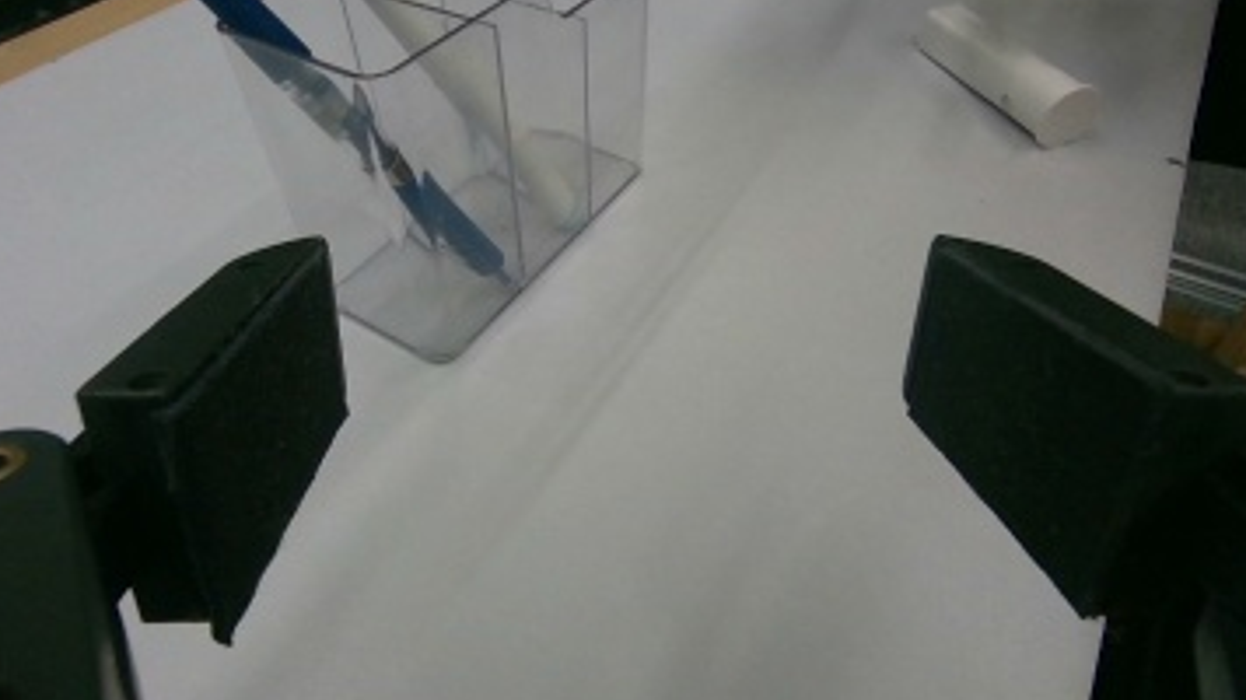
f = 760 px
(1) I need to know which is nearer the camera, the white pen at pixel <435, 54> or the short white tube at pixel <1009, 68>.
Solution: white pen
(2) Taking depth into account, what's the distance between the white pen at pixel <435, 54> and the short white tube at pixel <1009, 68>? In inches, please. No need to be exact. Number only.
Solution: 10
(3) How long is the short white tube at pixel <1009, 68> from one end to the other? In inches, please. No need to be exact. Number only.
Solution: 4
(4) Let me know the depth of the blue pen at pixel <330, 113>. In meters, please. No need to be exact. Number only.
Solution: 0.19
